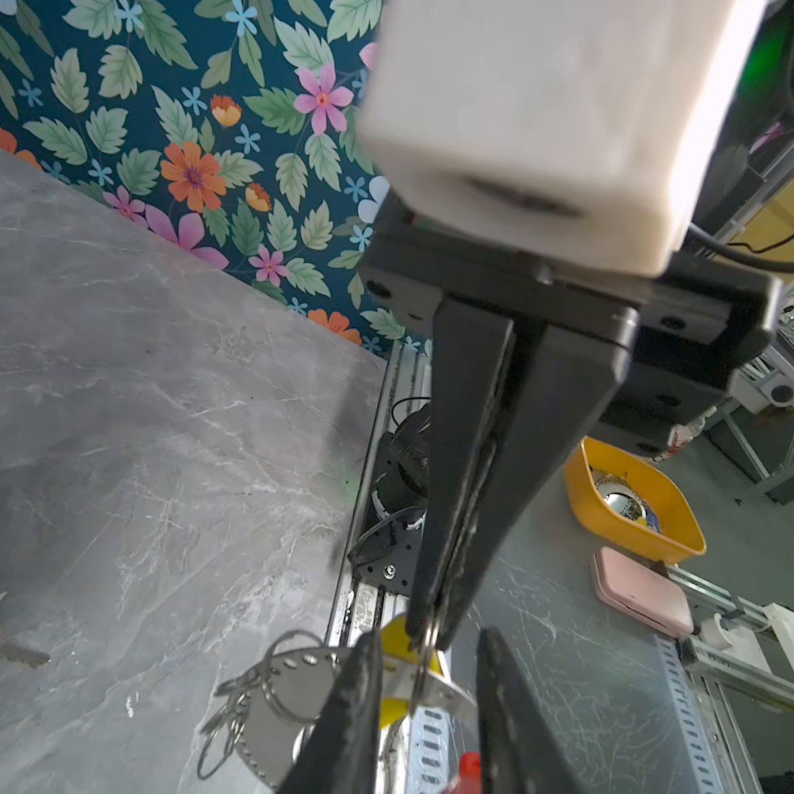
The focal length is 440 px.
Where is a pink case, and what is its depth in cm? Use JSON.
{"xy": [641, 593], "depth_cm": 61.6}
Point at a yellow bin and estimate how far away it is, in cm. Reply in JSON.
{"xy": [681, 541], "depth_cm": 74.2}
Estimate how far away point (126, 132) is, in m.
0.60
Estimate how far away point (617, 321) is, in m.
0.10
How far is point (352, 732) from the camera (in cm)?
6.4
